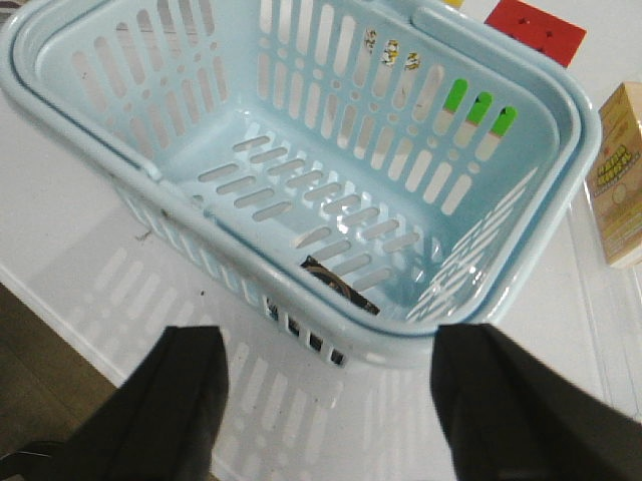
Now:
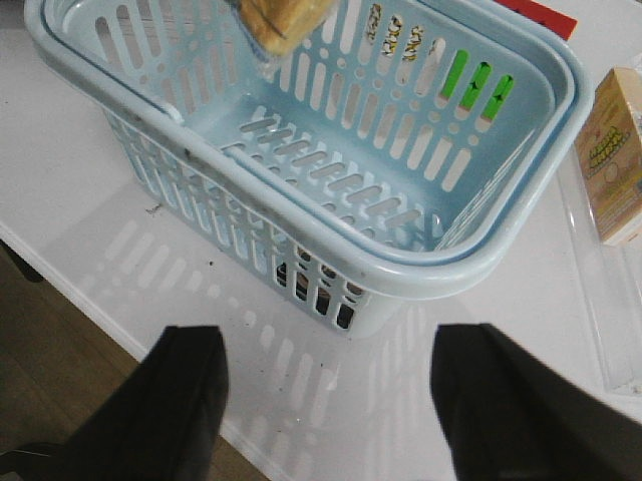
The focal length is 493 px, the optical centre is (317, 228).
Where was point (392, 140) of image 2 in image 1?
[390, 161]
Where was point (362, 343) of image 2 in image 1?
[358, 377]
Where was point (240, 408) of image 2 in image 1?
[231, 448]
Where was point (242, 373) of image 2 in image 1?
[234, 411]
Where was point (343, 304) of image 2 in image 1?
[335, 349]
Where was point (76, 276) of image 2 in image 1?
[65, 309]
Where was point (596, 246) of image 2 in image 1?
[602, 267]
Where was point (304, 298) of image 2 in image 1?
[297, 334]
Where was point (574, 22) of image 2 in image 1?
[583, 32]
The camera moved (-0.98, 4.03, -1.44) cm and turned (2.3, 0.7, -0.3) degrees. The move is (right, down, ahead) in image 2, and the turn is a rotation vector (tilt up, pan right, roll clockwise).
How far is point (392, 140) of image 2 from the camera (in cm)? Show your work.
In image 1: (390, 161)
Lens distortion: small
Without the rotation = (390, 161) rotated by (-2.3, -0.7, 0.3) degrees = (384, 182)
Parallax in y = 182 - 140 = 42 px
Pixels from centre = 182 - 228 = -46 px
Depth = (focal length * move down - pixels from centre * move ahead) / parallax = (493 * 4.03 - (-46) * (-1.44)) / 42 = (1986.79 - 66.24) / 42 = 1920.55 / 42 = 45.7 cm
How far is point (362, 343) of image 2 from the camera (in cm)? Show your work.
In image 1: (358, 377)
Lens distortion: small
Without the rotation = (358, 377) rotated by (-2.3, -0.7, 0.3) degrees = (352, 399)
Parallax in y = 399 - 343 = 56 px
Pixels from centre = 399 - 228 = 171 px
Depth = (focal length * move down - pixels from centre * move ahead) / parallax = (493 * 4.03 - 171 * (-1.44)) / 56 = (1986.79 - (-246.24)) / 56 = 2233.03 / 56 = 39.9 cm
